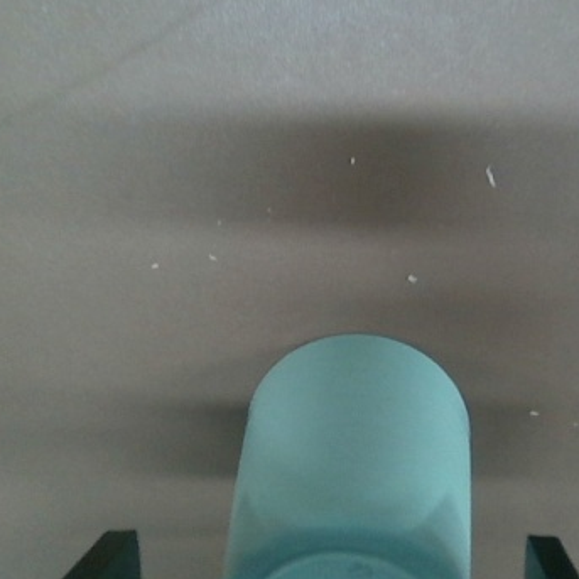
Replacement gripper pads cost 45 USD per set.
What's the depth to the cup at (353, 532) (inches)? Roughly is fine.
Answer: 5 in.
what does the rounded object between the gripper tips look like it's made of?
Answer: smooth, matte plastic
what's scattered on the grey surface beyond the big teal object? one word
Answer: Specks
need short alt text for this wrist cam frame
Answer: Teal cup-like object on a grey surface
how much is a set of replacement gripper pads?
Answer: A set of replacement gripper pads costs 45 USD.
